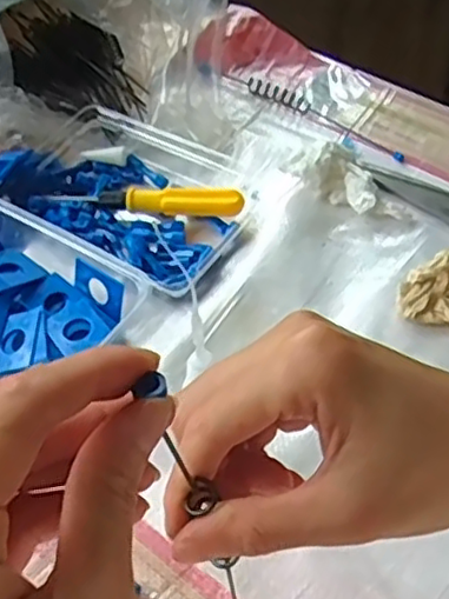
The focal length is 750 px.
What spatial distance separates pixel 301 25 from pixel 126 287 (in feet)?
4.933

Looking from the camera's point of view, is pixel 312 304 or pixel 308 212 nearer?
pixel 312 304

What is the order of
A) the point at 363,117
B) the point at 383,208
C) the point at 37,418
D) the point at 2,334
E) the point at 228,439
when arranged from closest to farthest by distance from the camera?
the point at 37,418 < the point at 228,439 < the point at 2,334 < the point at 383,208 < the point at 363,117

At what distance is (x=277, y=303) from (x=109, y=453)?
0.993ft

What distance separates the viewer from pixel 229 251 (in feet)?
1.686

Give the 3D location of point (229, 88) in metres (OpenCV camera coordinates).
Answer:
(0.004, -0.176, 0.631)

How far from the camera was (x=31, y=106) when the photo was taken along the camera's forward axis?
0.579 metres

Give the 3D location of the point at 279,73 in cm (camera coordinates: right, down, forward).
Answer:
(4.7, -19.3, 64.8)

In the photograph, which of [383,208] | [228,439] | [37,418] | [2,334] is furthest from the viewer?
[383,208]

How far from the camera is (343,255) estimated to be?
507 millimetres

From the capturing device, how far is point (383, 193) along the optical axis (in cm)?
53.1

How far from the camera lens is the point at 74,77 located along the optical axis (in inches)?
24.72

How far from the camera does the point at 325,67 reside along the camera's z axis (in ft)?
2.123

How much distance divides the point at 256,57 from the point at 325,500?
0.507 metres

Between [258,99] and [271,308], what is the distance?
22.4 cm

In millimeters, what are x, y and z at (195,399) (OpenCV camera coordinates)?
(-10, 35, 261)

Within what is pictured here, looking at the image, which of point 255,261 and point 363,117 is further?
point 363,117

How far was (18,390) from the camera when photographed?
0.560 feet

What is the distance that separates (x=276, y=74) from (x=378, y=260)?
0.227 metres

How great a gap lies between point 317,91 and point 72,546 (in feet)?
1.692

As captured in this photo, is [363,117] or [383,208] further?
[363,117]

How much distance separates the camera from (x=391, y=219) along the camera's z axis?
0.520 m

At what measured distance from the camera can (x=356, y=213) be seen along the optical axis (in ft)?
1.735
